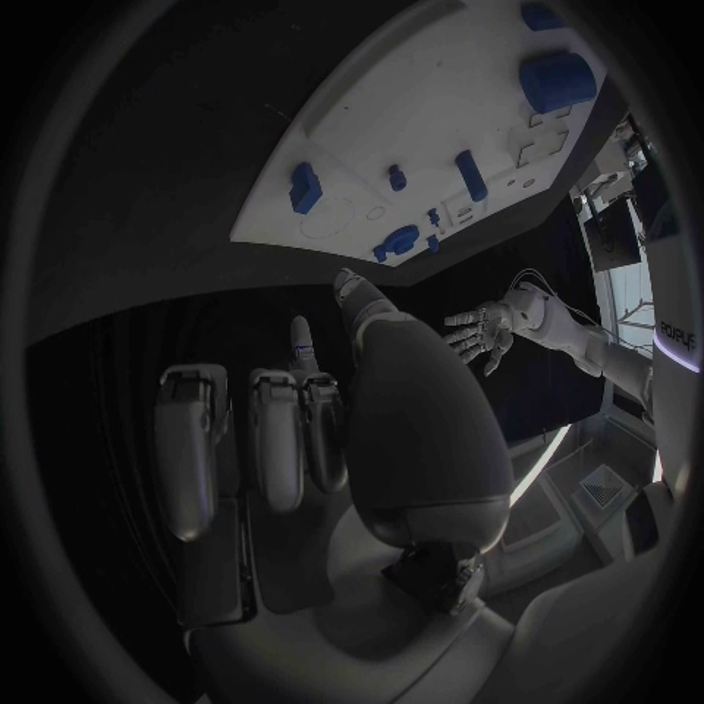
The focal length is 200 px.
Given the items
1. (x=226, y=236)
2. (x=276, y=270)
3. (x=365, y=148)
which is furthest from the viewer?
(x=276, y=270)

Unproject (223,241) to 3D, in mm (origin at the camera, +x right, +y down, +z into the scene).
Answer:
(-125, -89, 162)

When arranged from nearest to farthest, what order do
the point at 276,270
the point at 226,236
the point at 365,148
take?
the point at 365,148 → the point at 226,236 → the point at 276,270

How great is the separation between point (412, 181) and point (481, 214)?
0.252m

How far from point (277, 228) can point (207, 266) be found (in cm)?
9.1

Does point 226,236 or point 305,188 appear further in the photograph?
point 226,236

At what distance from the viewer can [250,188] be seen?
12.5cm

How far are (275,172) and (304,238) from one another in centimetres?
9.7

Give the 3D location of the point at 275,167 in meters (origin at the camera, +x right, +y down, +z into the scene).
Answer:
(-0.053, -0.106, 0.112)

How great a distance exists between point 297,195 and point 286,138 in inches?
1.36

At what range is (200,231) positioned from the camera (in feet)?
0.436

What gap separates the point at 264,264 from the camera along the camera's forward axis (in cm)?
23.9

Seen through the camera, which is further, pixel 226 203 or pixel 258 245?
pixel 258 245

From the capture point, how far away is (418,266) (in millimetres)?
548

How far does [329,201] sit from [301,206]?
57mm

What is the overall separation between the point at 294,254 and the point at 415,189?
0.544 feet

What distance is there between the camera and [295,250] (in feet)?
0.788

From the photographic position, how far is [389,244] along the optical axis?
291 mm

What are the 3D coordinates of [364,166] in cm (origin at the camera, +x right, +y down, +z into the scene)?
(1.2, -11.2, 12.3)

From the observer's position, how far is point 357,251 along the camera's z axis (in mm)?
302

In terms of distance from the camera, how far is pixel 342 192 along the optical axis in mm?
164

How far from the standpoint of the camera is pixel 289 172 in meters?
0.121

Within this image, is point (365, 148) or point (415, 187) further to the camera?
point (415, 187)
